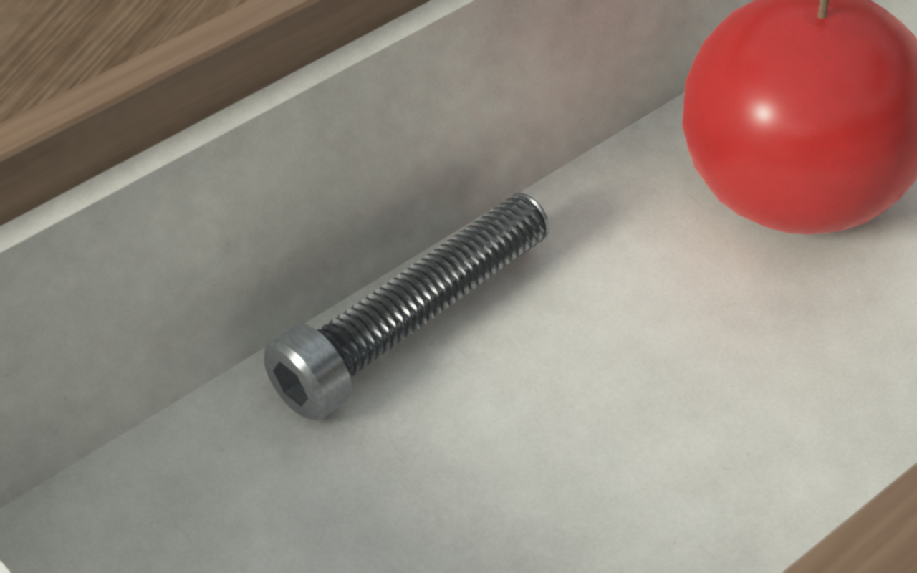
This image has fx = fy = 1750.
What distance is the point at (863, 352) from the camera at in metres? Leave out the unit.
0.484
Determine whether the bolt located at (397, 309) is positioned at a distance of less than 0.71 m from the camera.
Yes.
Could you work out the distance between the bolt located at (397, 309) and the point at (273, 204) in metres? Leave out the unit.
0.045
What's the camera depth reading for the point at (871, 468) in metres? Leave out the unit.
0.454
